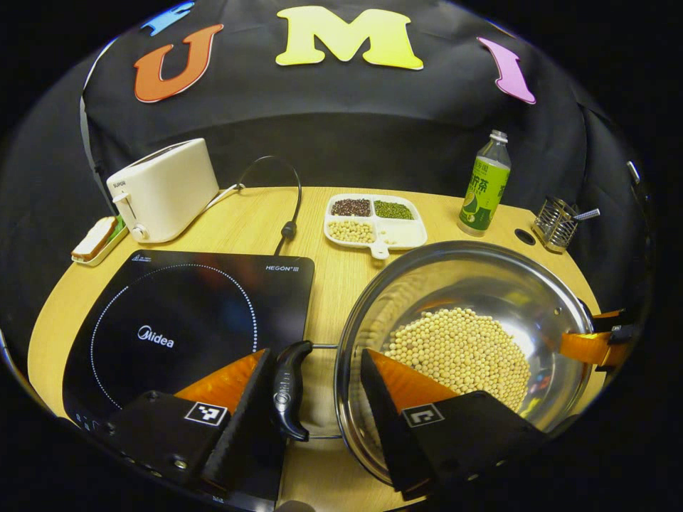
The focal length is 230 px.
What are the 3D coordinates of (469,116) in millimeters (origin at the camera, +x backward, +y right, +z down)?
(-386, 320, -382)

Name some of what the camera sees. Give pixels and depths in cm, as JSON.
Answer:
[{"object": "induction cooktop", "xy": [183, 320], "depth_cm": 15.8}, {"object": "white toaster", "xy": [166, 188], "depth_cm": 26.6}]

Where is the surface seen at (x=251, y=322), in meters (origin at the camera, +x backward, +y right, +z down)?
(-0.166, -0.072, 0.061)

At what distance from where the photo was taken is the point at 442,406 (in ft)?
0.220

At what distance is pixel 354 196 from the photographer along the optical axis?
40.5 centimetres

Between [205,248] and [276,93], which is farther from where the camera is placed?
[276,93]

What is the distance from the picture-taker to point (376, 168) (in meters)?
0.504

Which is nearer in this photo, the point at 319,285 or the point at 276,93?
the point at 319,285

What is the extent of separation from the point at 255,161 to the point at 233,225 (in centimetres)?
23.5

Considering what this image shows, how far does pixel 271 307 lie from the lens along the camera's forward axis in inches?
7.06

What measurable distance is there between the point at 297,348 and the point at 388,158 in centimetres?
50.2

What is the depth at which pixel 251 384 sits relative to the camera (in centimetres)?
9.2

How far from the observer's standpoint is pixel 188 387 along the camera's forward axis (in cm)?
7.6

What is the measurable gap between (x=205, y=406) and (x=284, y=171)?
53.9cm

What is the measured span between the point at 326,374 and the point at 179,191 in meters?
0.381

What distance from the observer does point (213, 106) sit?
1.172 feet

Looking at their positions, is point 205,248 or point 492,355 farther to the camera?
point 205,248

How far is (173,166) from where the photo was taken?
10.63 inches
